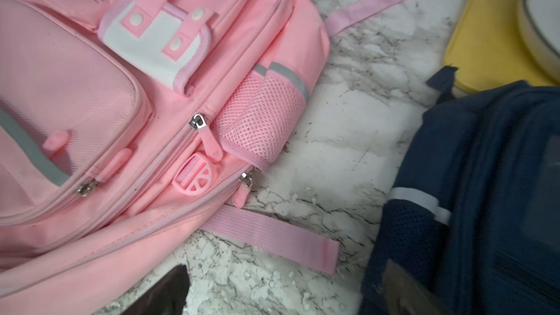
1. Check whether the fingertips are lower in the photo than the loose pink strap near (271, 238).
Yes.
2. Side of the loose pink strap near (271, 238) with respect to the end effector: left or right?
Left.
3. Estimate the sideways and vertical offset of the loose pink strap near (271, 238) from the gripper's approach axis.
Left by 0.016m and down by 0.050m.
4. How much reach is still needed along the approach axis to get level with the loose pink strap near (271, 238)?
Around 0.074m.
